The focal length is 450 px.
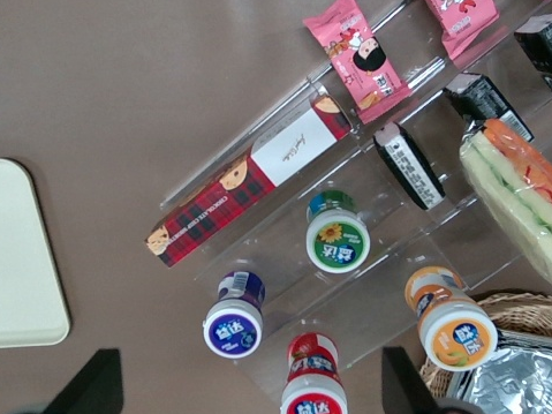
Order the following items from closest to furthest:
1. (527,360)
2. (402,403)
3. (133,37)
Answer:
(402,403)
(133,37)
(527,360)

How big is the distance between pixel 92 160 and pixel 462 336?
0.456 m

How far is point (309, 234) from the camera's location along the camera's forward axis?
0.380m

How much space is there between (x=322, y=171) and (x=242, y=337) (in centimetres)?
20.2

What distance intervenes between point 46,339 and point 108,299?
11.6cm

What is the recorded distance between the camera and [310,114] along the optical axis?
0.407 meters

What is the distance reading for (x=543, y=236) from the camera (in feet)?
1.022

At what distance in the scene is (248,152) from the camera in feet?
1.446

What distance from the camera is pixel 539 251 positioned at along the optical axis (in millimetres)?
314

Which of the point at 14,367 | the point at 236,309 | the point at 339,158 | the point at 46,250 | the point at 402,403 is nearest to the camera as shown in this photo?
the point at 402,403

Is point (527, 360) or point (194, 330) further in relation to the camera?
point (194, 330)

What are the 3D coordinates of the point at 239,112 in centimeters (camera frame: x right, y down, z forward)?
(-4.3, -11.1, 52.1)

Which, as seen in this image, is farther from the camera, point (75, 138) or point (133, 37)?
point (75, 138)

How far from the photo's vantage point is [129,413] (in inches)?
26.42

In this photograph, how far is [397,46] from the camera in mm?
486

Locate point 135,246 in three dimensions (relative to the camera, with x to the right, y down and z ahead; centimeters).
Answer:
(-18.4, 5.1, 58.4)

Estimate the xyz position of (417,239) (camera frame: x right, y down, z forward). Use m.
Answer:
(0.130, 0.030, 0.407)

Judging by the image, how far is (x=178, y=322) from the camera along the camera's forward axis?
24.22 inches

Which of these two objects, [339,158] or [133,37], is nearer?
[339,158]

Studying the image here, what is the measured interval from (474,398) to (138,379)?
0.461 metres

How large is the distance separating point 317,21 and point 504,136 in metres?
0.208

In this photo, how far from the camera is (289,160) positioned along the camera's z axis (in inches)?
16.60

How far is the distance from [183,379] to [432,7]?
57.1 centimetres
